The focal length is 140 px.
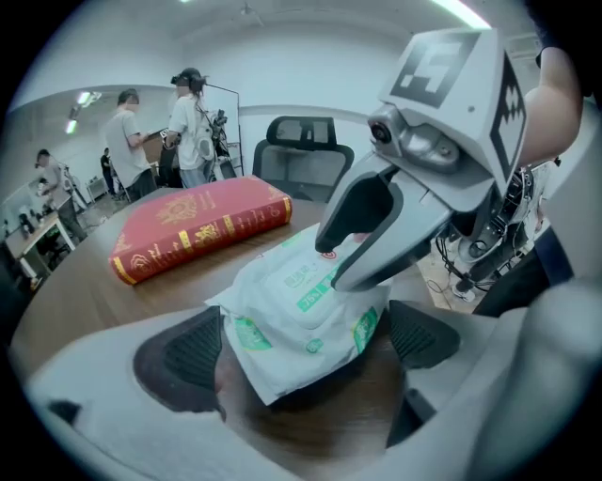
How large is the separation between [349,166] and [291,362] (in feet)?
2.342

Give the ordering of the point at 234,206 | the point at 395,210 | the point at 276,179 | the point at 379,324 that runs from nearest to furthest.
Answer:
the point at 395,210
the point at 379,324
the point at 234,206
the point at 276,179

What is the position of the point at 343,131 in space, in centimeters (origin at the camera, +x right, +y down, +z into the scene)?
(67.8, -188.6, 213.5)

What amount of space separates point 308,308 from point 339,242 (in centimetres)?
8.1

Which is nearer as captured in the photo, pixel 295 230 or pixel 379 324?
pixel 379 324

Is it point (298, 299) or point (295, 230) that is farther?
point (295, 230)

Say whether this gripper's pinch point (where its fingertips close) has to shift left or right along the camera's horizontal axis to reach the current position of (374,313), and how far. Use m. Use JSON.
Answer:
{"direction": "right", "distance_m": 0.052}

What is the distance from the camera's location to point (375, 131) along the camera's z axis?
10.0cm

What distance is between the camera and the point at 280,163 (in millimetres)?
675

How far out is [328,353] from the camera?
8.2 centimetres

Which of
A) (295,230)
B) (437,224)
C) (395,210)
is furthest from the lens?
(295,230)

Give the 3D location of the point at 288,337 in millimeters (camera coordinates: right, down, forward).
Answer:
(-12, 72, 89)

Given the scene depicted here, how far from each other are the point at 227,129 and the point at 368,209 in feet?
9.190

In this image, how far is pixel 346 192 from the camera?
0.136 m

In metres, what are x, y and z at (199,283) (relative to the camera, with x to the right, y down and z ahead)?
(-0.127, 0.055, 0.144)

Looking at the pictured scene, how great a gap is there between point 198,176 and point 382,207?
1348 millimetres

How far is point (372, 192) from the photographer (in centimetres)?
13.4

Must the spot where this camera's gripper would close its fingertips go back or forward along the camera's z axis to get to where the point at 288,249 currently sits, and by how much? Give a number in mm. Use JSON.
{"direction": "forward", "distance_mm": 48}

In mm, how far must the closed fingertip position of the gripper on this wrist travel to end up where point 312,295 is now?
7

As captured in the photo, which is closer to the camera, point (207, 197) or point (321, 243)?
point (321, 243)

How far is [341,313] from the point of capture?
10.4 centimetres

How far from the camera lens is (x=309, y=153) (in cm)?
64.0

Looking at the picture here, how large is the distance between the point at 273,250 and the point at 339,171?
60.1cm

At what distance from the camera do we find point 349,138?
2.193 meters

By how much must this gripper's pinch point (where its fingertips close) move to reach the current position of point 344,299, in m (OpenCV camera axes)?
(0.025, -0.002, 0.002)

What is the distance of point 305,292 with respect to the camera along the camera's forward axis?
0.114 m

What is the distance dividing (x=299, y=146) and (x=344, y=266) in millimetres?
717
